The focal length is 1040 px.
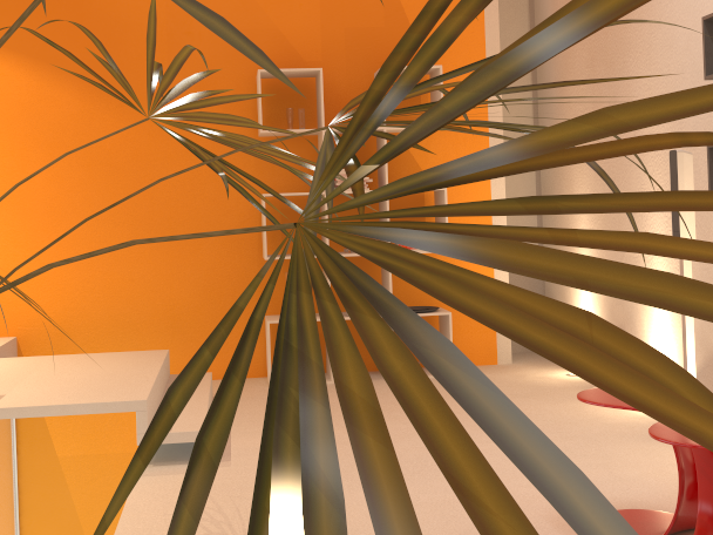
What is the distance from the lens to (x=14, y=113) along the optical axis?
669 cm

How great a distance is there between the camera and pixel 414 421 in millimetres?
708

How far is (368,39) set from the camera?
22.8ft

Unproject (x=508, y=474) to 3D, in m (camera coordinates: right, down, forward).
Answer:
(0.62, 0.84, 4.32)

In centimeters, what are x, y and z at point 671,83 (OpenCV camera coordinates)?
(158, -92, 518)

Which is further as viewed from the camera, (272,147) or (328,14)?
(328,14)

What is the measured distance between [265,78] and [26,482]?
3065 mm

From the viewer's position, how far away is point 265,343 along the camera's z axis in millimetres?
6972

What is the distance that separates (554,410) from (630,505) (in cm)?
175

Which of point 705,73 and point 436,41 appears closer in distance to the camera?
point 436,41

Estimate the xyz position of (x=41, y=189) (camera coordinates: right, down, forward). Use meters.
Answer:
(-2.06, -0.51, 6.74)

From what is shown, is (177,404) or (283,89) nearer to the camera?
(177,404)

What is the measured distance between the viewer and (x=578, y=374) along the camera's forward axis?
26.3 inches

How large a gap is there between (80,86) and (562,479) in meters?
6.49

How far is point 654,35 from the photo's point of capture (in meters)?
5.34

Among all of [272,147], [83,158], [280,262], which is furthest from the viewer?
[83,158]

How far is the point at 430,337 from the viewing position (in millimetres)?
787

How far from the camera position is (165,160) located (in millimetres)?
6826

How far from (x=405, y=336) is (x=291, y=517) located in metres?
0.16

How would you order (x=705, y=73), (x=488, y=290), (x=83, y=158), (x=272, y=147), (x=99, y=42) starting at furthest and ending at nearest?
(x=83, y=158) → (x=705, y=73) → (x=272, y=147) → (x=99, y=42) → (x=488, y=290)

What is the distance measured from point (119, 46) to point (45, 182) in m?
1.01

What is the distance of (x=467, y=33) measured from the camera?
277 inches

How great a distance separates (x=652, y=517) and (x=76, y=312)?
4.29 meters
